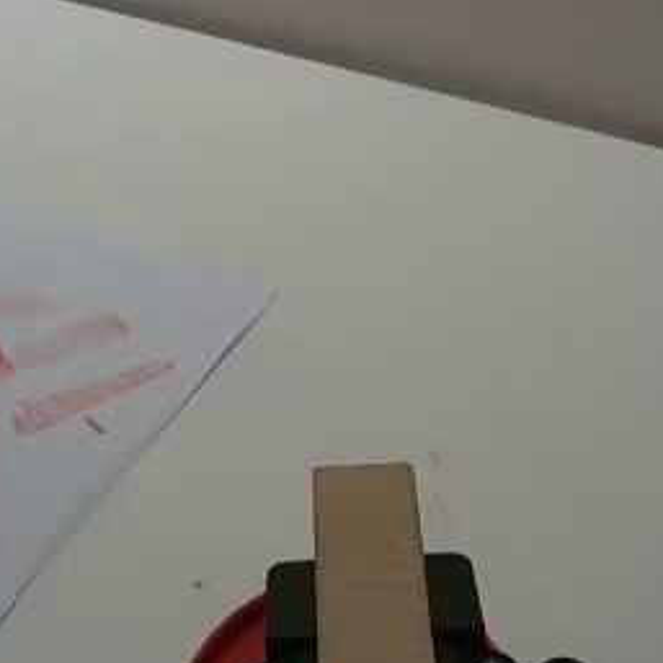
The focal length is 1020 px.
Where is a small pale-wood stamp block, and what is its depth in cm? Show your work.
Pixel: (372, 612)
Edges: (315, 628), (428, 623)
Apparent span = sqrt((428 - 315)^2 + (628 - 623)^2) = 113 px
Real span ≈ 1.7 cm
Distance = focal length * real span / apparent span = 1020 * 1.7 / 113 = 15.3 cm
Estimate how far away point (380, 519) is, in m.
0.16
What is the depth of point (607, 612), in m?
0.21
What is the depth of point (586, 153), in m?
0.35
